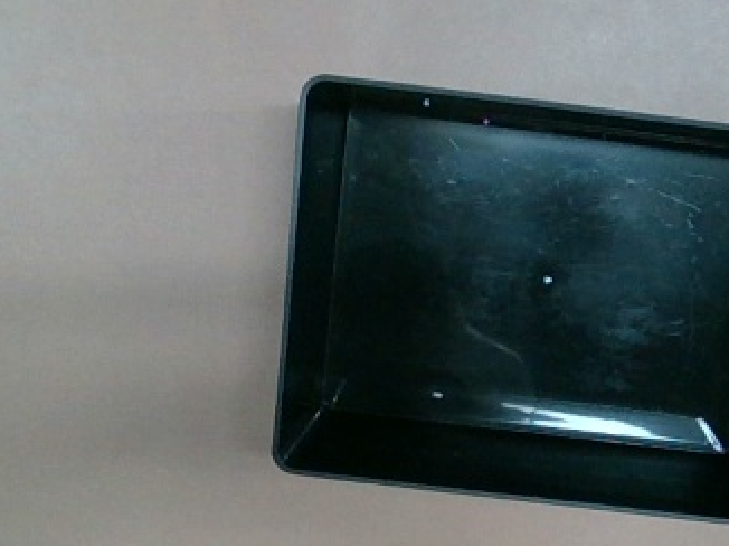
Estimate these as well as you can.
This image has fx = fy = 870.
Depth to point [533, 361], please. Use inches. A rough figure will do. I'd say 24 in.
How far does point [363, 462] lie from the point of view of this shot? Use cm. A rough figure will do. Point [363, 462] sits about 56 cm away.
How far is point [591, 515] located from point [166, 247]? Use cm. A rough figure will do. About 36 cm, straight-line.
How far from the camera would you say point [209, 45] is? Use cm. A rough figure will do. 61 cm.
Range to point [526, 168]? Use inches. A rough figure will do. Close to 23 in.
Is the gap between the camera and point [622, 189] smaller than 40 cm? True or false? False.
